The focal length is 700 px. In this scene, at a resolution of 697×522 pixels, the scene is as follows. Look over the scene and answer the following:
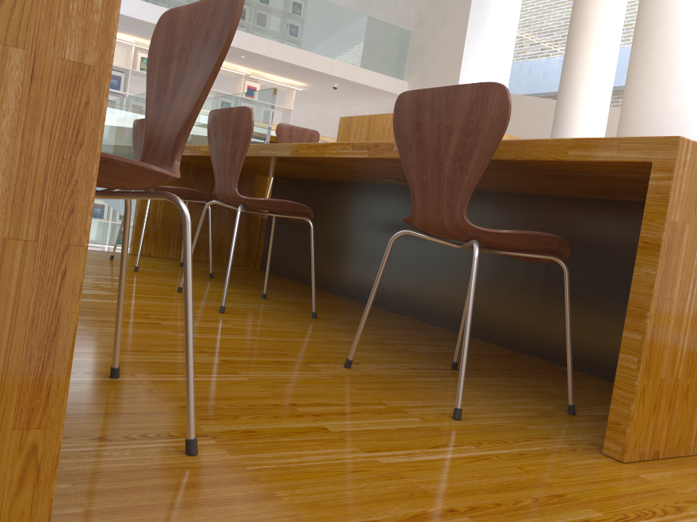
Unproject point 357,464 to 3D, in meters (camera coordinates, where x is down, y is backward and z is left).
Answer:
(0.31, -1.07, -0.01)

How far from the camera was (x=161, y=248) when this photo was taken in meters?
3.98

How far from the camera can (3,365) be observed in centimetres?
55

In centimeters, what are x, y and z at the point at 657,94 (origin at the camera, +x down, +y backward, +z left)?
(-58, -242, -107)

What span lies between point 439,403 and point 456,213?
42 centimetres

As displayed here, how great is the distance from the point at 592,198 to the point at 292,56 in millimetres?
7696

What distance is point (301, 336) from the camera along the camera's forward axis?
2114 millimetres

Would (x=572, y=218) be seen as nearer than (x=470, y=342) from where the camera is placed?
Yes

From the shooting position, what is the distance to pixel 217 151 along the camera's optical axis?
8.28 ft

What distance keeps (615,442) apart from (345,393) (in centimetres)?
54

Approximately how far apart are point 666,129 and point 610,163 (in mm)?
1174

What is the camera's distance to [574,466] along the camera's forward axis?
4.03 ft

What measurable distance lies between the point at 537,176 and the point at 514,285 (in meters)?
0.73

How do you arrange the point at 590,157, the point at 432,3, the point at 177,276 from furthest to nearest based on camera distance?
the point at 432,3 → the point at 177,276 → the point at 590,157

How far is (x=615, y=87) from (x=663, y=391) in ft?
23.9

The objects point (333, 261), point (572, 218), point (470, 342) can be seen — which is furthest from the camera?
point (333, 261)

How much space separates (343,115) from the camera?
12.1m

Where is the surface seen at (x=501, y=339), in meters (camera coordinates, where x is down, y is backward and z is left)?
(0.28, -2.54, -0.55)

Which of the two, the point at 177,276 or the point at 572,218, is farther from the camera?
the point at 177,276

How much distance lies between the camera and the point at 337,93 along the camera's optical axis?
1109 centimetres

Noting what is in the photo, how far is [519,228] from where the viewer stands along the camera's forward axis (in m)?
2.52

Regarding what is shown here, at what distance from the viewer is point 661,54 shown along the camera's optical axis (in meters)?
2.42

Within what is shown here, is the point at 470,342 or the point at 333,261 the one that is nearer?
the point at 470,342
